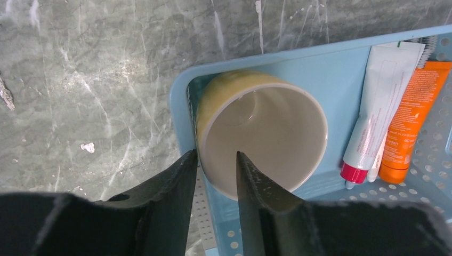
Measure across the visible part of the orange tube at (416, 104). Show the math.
Real span ≈ 14.9 cm
Opposite edges: (384, 181), (435, 62)
Apparent span = sqrt((435 - 384)^2 + (181 - 62)^2) = 129 px
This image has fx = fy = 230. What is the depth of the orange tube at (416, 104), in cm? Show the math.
Distance from the camera = focal length * real span / apparent span = 230 * 14.9 / 129 = 26.6 cm
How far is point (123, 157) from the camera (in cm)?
23.1
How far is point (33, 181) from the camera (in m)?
0.22
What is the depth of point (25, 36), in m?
0.18
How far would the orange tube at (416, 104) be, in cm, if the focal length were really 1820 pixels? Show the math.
Distance from the camera = focal length * real span / apparent span = 1820 * 14.9 / 129 = 210.2 cm
